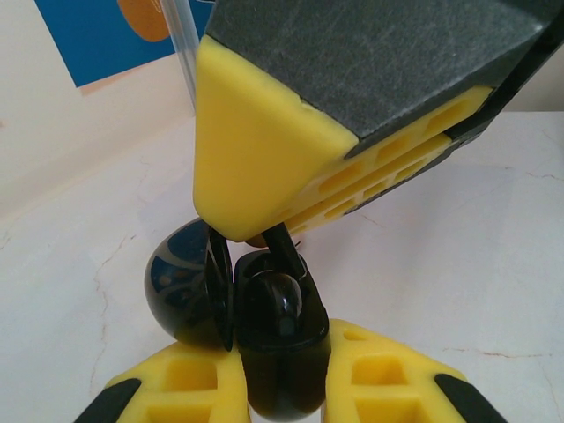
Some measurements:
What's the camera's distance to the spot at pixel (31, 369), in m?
Approx. 0.263 m.
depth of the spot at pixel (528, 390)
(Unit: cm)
Approx. 19.3 cm.
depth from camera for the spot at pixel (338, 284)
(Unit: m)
Approx. 0.284 m.
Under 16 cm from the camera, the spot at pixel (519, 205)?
No.
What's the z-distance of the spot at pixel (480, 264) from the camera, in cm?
Approx. 27.5 cm.
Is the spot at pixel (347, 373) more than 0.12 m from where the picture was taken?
No.
